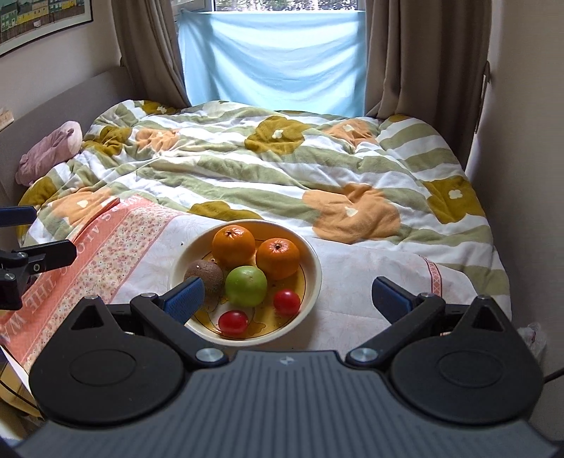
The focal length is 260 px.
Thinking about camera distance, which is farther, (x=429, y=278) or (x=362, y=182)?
(x=362, y=182)

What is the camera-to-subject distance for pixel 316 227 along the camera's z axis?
68.2cm

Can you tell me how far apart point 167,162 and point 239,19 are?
99.5 cm

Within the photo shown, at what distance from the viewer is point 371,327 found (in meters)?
0.30

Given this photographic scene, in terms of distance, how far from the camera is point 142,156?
3.359 ft

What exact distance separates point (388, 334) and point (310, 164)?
821mm

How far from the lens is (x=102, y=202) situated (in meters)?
0.82

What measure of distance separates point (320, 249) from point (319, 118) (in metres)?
0.99

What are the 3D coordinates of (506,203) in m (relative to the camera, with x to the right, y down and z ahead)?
(0.875, -0.051, 0.763)

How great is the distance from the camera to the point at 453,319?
75 millimetres

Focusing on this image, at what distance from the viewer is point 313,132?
0.95 m

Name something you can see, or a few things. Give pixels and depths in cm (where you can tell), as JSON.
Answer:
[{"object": "cloth", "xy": [370, 278]}, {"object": "green apple", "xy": [246, 285], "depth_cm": 29.5}, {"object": "bowl", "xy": [315, 282], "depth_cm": 31.7}, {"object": "kiwi", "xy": [204, 275]}]

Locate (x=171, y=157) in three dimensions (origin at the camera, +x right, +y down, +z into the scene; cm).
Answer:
(-45.6, -23.9, 97.4)

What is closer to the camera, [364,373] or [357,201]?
[364,373]

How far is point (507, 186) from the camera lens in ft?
2.49

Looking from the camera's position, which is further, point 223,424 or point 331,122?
point 331,122

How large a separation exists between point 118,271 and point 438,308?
44.5 cm

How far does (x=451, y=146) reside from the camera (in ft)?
3.77
